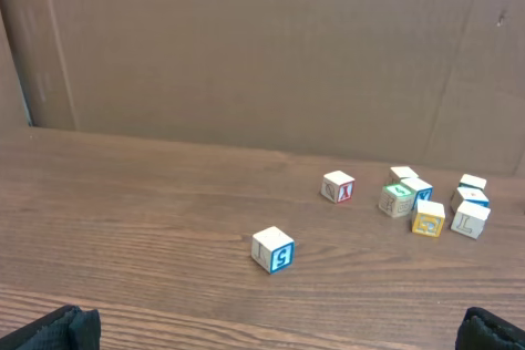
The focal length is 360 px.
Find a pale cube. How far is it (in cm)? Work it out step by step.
Location: (338, 183)
Endpoints: (334, 202), (340, 170)
Size in pixels = √((340 - 334)² + (202 - 170)²) = 33 px
True size ≈ 4.3 cm
Distance from the camera = focal length · true size / size in pixels = 360 · 4.3 / 33 = 46.9 cm
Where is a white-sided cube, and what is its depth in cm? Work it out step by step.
Location: (271, 244)
Endpoints: (256, 232), (289, 265)
Size in pixels = √((289 - 256)² + (265 - 232)²) = 47 px
True size ≈ 4.7 cm
Distance from the camera = focal length · true size / size in pixels = 360 · 4.7 / 47 = 36.0 cm
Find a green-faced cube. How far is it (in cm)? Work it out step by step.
Location: (398, 195)
Endpoints: (380, 200), (413, 200)
Size in pixels = 413 - 380 = 33 px
True size ≈ 4.0 cm
Distance from the camera = focal length · true size / size in pixels = 360 · 4.0 / 33 = 43.6 cm
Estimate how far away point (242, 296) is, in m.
0.330
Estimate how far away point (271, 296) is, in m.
0.331
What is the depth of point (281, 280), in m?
0.349
